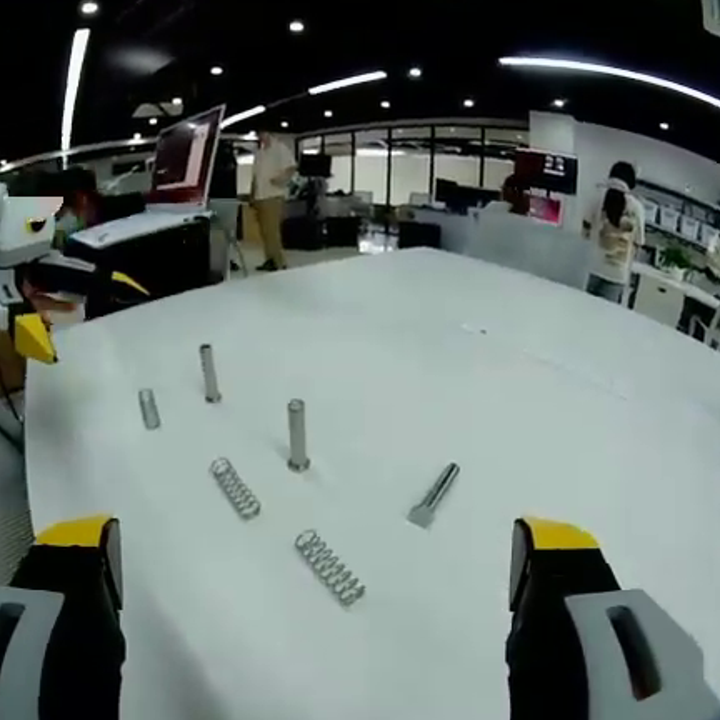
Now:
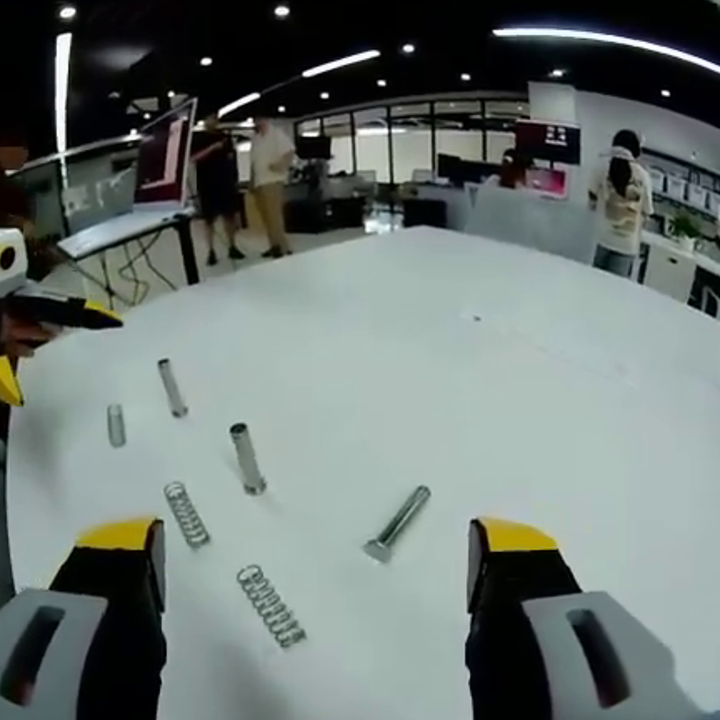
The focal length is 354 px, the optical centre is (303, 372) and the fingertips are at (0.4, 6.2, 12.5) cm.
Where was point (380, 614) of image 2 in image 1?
[427, 570]
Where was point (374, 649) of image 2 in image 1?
[425, 601]
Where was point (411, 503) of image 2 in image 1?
[444, 478]
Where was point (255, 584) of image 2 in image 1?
[313, 548]
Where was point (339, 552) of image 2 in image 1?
[385, 519]
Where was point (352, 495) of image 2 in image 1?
[391, 472]
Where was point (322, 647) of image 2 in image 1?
[377, 602]
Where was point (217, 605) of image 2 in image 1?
[276, 568]
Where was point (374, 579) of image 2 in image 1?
[417, 542]
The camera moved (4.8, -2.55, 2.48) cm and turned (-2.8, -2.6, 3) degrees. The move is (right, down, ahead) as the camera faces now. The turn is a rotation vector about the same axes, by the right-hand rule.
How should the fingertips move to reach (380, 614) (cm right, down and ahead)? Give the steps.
Same point in image 1: (427, 570)
Lens distortion: too large to triangulate
Depth by eye ≈ 15.7 cm
Right of the camera ≈ 4.2 cm
Down from the camera ≈ 13.2 cm
Offset = (right, down, depth) − fingertips = (4.2, 13.2, 15.7) − (0.4, 6.2, 12.5) = (3.8, 7.0, 3.2) cm
Between the fingers? no
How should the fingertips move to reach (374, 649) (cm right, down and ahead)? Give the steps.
Same point in image 1: (425, 601)
Lens distortion: too large to triangulate
Depth by eye ≈ 13.9 cm
Right of the camera ≈ 3.6 cm
Down from the camera ≈ 14.3 cm
Offset = (right, down, depth) − fingertips = (3.6, 14.3, 13.9) − (0.4, 6.2, 12.5) = (3.2, 8.1, 1.4) cm
Between the fingers? no
